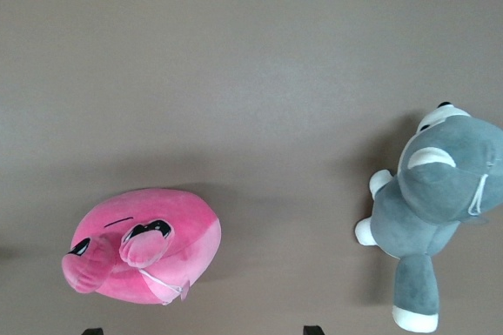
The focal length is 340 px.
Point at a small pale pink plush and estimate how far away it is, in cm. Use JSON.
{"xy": [146, 243], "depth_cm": 31.0}
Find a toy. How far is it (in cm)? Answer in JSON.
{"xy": [447, 182], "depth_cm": 33.6}
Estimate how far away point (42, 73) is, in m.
0.453
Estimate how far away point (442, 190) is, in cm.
34.2
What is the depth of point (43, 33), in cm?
44.2
